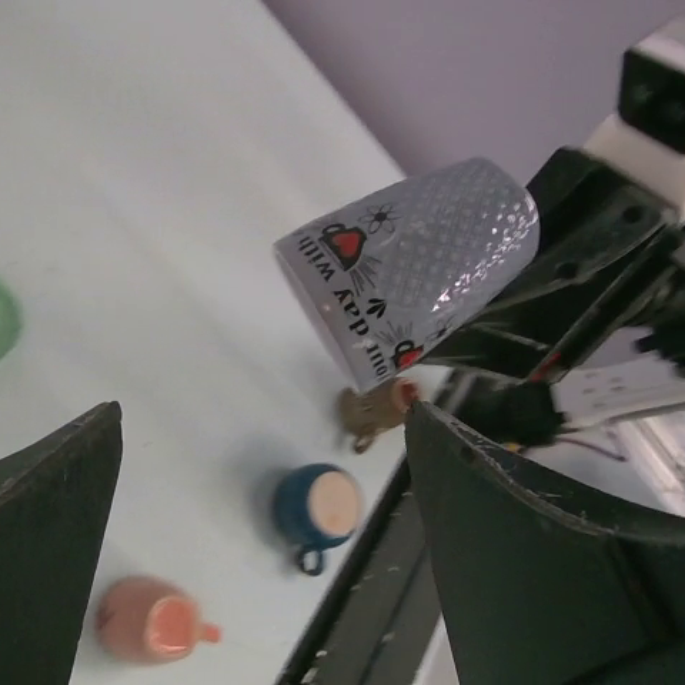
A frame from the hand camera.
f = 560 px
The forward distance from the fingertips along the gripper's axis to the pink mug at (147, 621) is 2 cm.
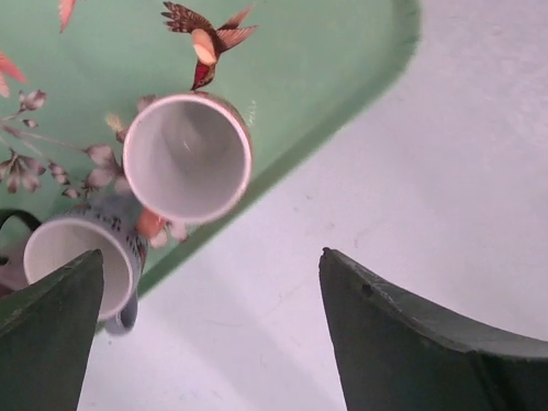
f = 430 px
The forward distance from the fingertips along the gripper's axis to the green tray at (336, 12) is 19 cm.
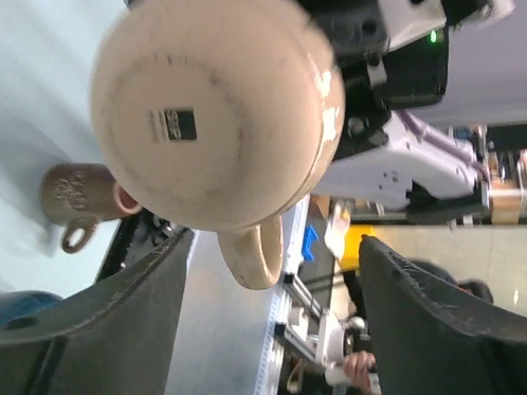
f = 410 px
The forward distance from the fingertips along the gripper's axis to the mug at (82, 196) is 17 cm.
